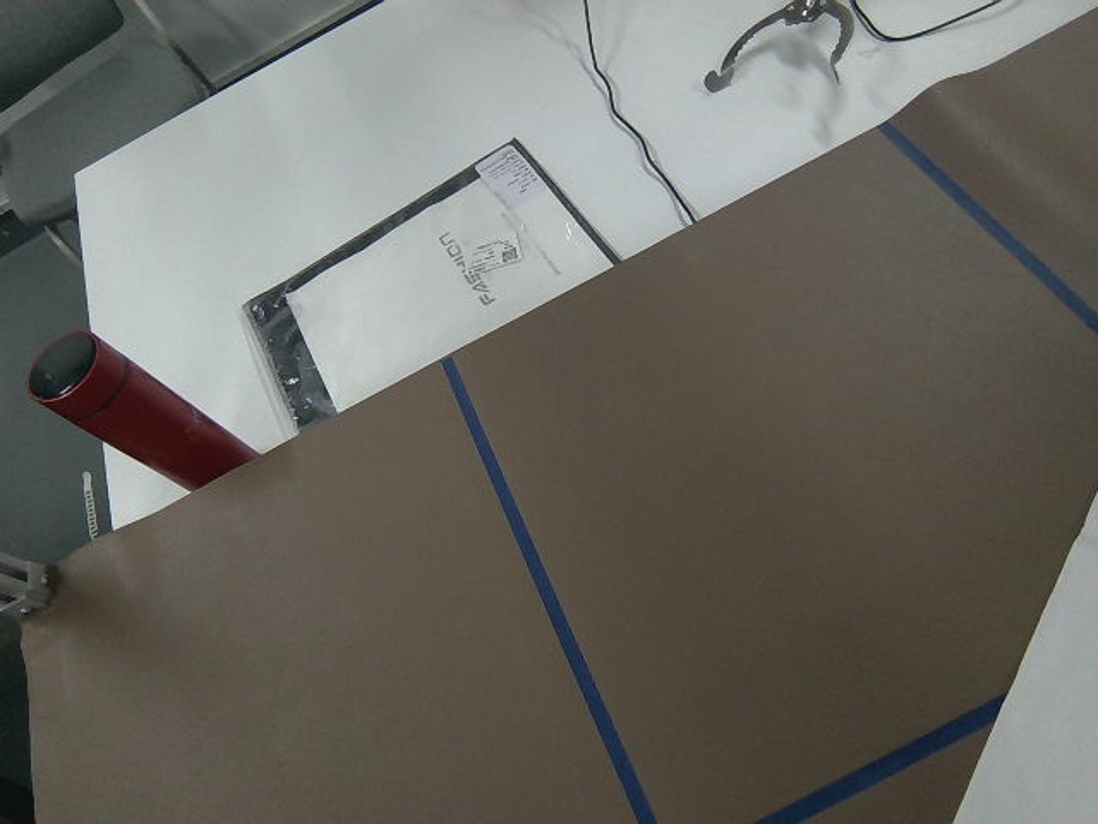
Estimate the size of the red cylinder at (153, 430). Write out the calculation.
Real size ≈ 16.3 cm
Edge pixels: (43, 352), (218, 477)
Apparent size = sqrt((218 - 43)^2 + (477 - 352)^2) = 215 px
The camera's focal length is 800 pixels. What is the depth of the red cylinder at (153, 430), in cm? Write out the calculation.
Distance = focal length * real size / apparent size = 800 * 16.3 / 215 = 60.7 cm
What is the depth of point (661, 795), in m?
0.462
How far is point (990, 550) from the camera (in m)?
0.475
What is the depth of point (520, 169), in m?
0.878
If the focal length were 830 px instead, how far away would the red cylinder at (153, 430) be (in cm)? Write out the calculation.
Distance = focal length * real size / apparent size = 830 * 16.3 / 215 = 62.9 cm
